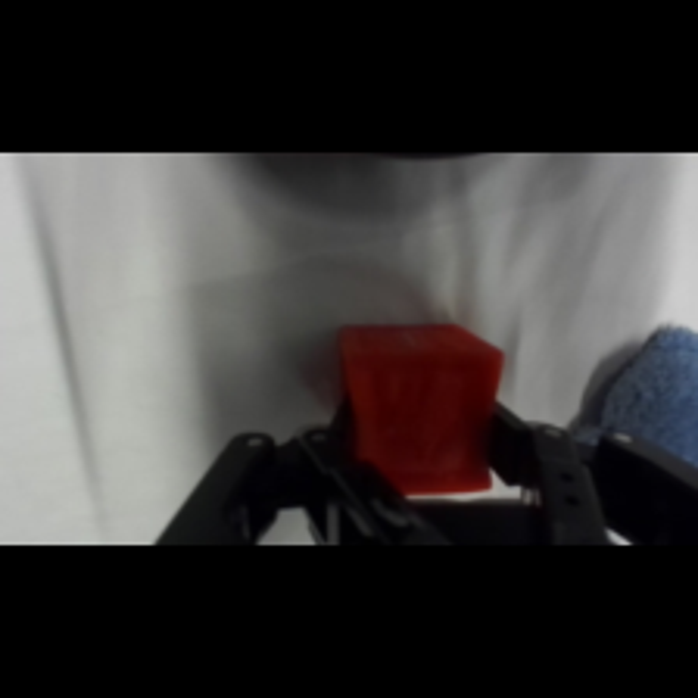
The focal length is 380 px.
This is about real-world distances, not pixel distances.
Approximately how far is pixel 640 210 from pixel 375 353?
147 mm

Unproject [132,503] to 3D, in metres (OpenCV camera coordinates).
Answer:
(-0.109, 0.075, 0.188)

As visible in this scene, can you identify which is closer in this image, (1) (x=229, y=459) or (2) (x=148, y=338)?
(1) (x=229, y=459)

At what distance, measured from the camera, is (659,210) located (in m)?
0.173

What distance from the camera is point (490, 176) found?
0.164m

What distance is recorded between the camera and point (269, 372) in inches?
6.97

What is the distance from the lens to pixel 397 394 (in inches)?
5.09

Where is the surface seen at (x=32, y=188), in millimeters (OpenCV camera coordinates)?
(-128, -67, 151)

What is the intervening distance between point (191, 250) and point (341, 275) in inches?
2.56

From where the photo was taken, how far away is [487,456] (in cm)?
13.6

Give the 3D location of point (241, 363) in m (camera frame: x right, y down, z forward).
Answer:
(-0.051, 0.004, 0.175)

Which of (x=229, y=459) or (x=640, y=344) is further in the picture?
(x=640, y=344)

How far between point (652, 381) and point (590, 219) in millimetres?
78

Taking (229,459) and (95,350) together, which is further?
(95,350)

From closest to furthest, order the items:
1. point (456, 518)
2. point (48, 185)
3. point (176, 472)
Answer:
1. point (456, 518)
2. point (48, 185)
3. point (176, 472)

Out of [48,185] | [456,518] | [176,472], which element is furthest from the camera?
[176,472]

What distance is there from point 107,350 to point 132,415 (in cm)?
3.2

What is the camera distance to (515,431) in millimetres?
122

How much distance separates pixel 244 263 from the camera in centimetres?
16.5

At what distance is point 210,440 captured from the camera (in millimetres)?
183

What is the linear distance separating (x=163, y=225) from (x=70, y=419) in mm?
100

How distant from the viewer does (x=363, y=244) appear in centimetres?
16.7

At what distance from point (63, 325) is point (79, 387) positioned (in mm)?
29
